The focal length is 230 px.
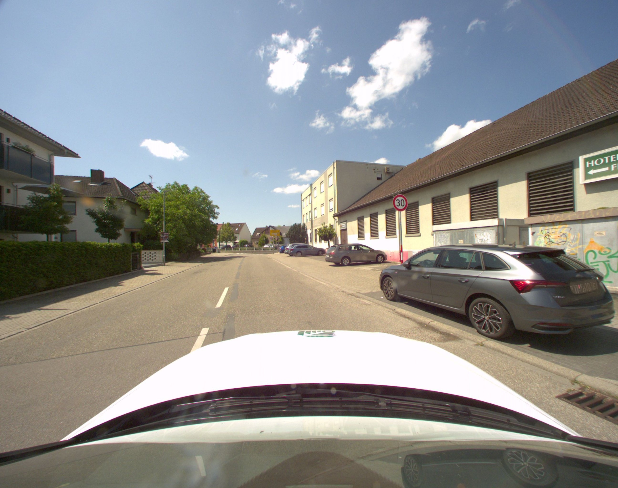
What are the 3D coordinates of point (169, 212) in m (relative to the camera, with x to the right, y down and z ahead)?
(-14.97, -3.08, 24.14)

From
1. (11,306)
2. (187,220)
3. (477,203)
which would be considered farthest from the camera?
(187,220)

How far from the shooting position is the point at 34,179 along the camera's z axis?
39.8 ft

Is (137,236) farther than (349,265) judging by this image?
Yes

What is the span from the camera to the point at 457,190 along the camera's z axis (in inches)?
474

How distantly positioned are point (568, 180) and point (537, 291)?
787cm

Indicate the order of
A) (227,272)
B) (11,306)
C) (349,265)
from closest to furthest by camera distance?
(11,306), (227,272), (349,265)

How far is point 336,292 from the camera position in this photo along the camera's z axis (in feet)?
24.7

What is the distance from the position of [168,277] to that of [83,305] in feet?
20.1

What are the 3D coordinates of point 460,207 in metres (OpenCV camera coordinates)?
(7.57, -1.77, 11.91)

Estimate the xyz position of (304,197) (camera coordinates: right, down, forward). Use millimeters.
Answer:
(-1594, -8521, 43827)

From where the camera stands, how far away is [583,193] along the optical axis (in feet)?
24.8

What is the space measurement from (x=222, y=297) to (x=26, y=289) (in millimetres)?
7103

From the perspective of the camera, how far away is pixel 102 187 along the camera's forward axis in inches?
944

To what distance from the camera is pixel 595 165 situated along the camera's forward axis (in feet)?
23.4

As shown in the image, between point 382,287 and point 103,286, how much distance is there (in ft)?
38.3

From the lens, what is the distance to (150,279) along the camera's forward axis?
12.3 meters

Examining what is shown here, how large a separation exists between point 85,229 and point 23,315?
869 inches

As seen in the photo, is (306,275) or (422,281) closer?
(422,281)

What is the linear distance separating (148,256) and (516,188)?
82.0 feet

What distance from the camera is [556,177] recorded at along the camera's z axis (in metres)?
8.84

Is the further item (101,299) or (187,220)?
(187,220)

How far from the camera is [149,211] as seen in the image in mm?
30766
